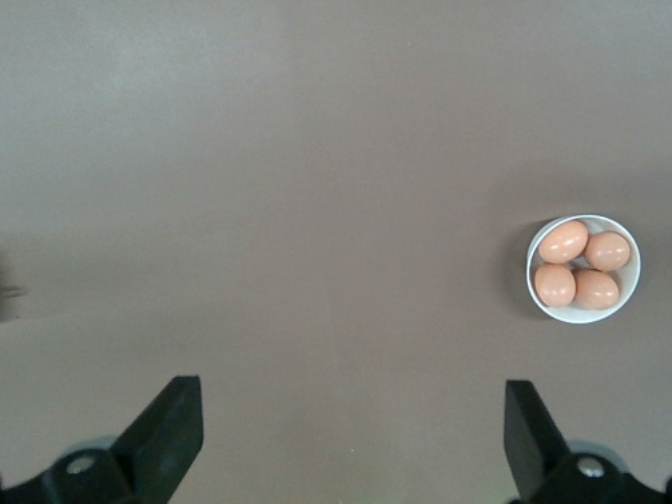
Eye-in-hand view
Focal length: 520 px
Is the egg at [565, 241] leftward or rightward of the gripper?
The answer is right.
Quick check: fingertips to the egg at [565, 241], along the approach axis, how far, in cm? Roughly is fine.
The egg at [565, 241]: 36cm.
